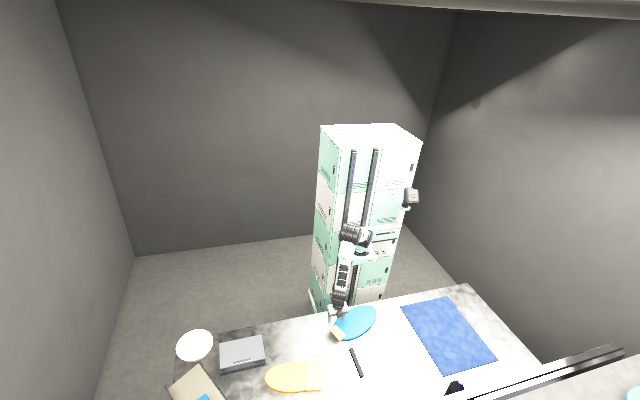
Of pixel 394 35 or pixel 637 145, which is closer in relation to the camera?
pixel 637 145

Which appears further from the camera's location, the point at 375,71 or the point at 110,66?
the point at 375,71

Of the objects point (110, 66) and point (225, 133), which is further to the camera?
point (225, 133)

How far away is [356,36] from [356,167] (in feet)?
5.150

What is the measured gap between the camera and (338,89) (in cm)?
300.0

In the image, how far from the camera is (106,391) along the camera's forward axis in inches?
85.55

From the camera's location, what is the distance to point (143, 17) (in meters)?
2.296

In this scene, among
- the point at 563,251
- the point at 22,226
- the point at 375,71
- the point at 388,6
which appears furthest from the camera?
the point at 375,71

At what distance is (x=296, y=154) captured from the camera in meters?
3.229

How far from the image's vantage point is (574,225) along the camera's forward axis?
6.944ft

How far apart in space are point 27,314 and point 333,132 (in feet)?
6.172

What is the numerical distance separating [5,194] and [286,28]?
2.174 meters

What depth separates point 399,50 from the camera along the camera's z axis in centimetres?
297.5

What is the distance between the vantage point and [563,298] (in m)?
2.234

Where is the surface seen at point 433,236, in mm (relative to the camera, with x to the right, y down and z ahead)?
(1319, 424, 3612)

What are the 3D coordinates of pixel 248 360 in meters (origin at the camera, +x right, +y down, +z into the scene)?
(-0.354, 0.795, 1.540)

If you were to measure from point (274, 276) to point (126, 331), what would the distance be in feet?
4.372

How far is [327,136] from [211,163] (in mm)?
1520

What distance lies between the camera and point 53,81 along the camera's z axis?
2.000m

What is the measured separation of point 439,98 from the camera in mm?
3295

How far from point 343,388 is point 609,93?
89.39 inches

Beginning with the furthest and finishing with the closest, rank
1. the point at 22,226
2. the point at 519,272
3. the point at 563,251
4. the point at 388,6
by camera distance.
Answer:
the point at 388,6 → the point at 519,272 → the point at 563,251 → the point at 22,226

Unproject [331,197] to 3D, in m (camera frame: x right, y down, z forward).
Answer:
(0.074, -0.016, 1.996)
